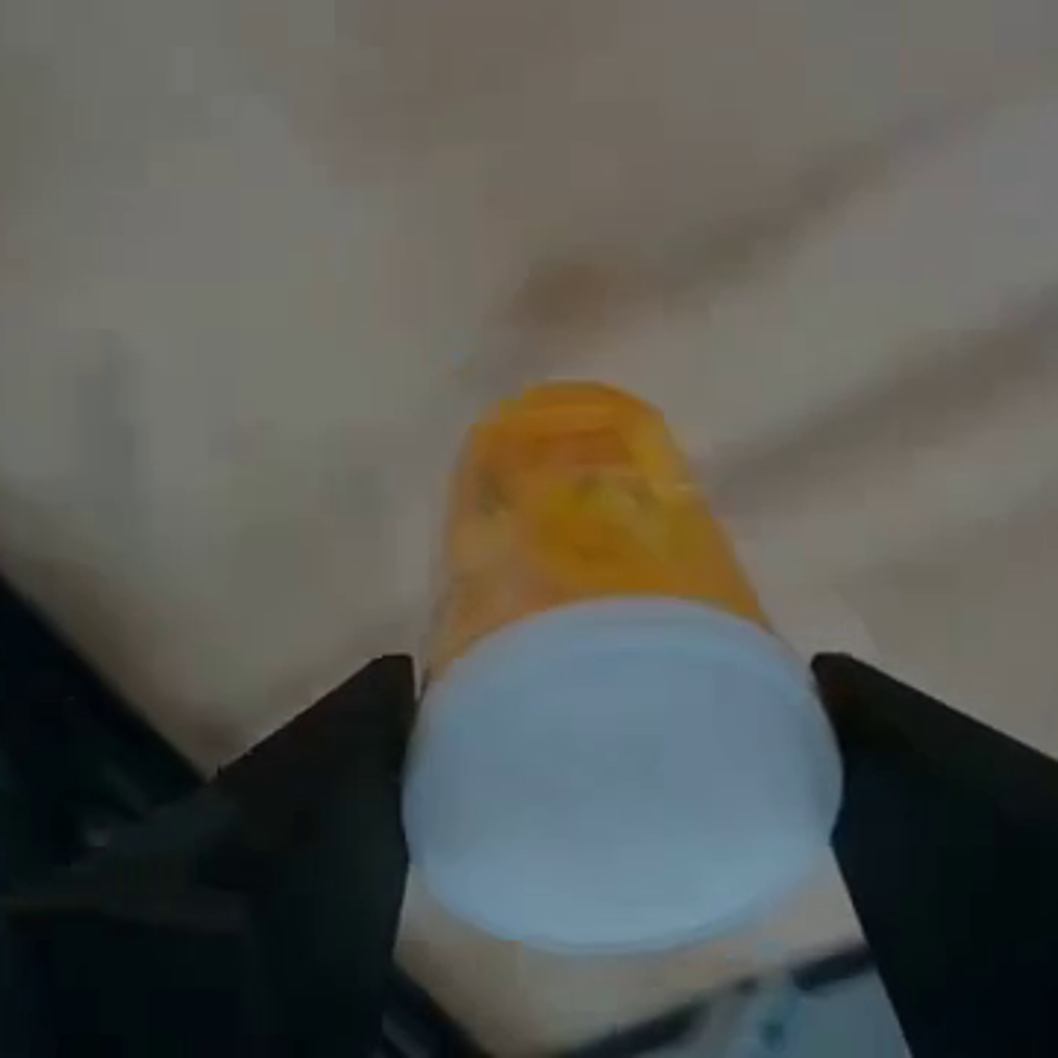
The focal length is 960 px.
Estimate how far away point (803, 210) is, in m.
0.19
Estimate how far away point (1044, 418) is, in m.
0.21
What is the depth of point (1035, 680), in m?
0.25
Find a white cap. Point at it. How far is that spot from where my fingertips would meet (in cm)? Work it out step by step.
Where the fingertips would meet: pixel (619, 704), depth ≈ 11.0 cm
White cap: pixel (624, 777), depth ≈ 8.4 cm
Forward = object depth - fingertip depth = 8.4 - 11.0 = -2.6 cm
Right of the fingertips ≈ -0.2 cm
Down from the fingertips ≈ 0.2 cm
Straight-line distance = √(forward² + right² + down²) = √((-2.6)² + (-0.2)² + 0.2²) = 2.6 cm
